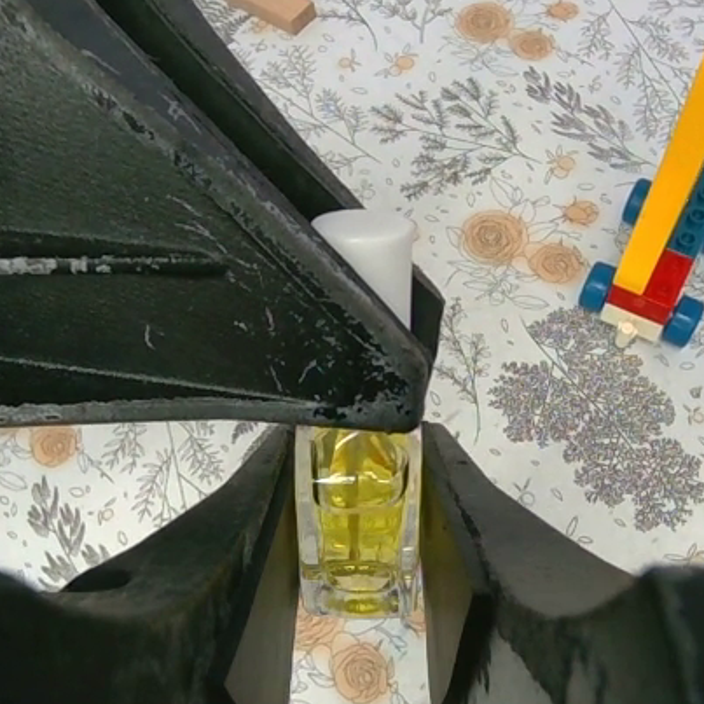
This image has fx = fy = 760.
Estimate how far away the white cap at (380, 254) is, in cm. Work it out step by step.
Real span ≈ 1.1 cm
Endpoints: (358, 275), (413, 224)
Apparent span = √((413 - 358)² + (275 - 224)²) = 75 px
Distance from the camera = focal length × real span / apparent span = 760 × 1.1 / 75 = 11.1 cm
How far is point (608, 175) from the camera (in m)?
0.466
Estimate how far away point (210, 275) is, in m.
0.103
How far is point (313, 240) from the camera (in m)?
0.100
